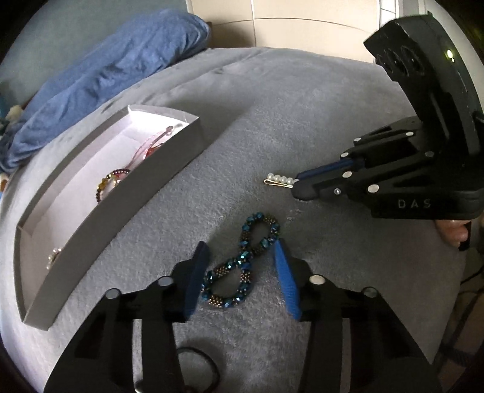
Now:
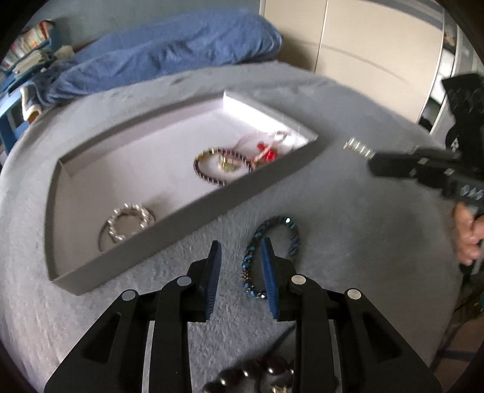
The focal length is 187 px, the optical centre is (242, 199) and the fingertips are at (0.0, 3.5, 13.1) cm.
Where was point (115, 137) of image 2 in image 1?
[49, 189]
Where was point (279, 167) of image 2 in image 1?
[149, 169]
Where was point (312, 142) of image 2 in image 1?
[184, 127]
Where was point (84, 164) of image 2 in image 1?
[36, 221]
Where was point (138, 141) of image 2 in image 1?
[67, 186]
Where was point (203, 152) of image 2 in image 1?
[102, 180]
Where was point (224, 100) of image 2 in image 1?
[131, 115]
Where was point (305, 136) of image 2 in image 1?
[187, 123]
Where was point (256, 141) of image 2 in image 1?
[147, 148]
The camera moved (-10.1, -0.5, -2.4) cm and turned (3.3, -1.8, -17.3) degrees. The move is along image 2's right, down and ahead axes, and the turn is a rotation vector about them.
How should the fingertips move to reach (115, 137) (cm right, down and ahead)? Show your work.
In image 1: (49, 189)
Lens distortion: too large to triangulate
Depth by eye ≈ 20.7 cm
Right of the camera ≈ -17.9 cm
Down from the camera ≈ -8.8 cm
Offset = (right, down, depth) - fingertips = (-17.9, -8.8, 20.7) - (0.0, 3.5, 13.1) = (-17.9, -12.3, 7.6) cm
Between the fingers? no
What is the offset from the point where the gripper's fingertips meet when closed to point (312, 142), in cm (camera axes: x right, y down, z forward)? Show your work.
In image 1: (184, 127)
Lens distortion: too large to triangulate
Depth by eye ≈ 18.3 cm
Right of the camera ≈ 7.5 cm
Down from the camera ≈ -6.2 cm
Offset = (right, down, depth) - fingertips = (7.5, -6.2, 18.3) - (0.0, 3.5, 13.1) = (7.5, -9.7, 5.2) cm
Between the fingers? no
